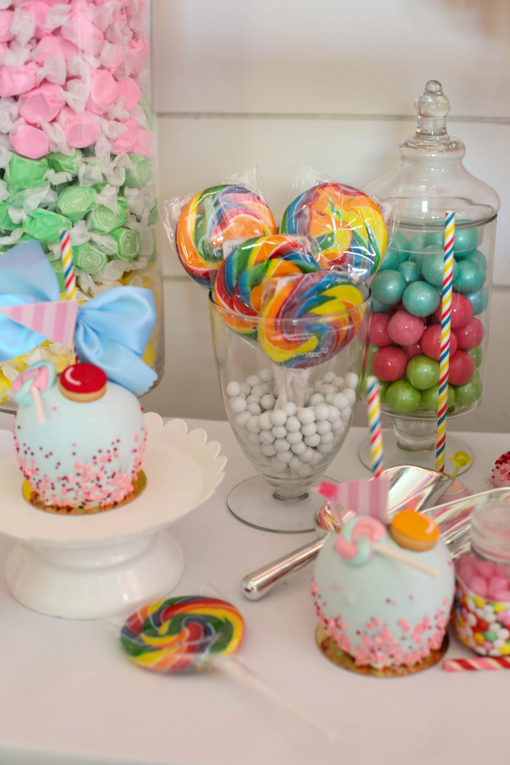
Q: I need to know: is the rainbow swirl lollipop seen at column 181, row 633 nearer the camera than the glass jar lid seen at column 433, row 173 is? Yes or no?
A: Yes.
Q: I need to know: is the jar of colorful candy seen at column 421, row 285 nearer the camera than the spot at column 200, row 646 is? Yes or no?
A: No.
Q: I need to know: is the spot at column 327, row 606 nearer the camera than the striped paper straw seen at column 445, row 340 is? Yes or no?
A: Yes.
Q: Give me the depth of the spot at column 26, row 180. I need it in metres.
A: 0.832 metres.
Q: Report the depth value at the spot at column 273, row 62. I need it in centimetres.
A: 100.7 centimetres.
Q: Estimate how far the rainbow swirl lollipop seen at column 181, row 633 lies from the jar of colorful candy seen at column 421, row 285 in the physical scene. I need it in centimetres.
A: 33.0 centimetres.
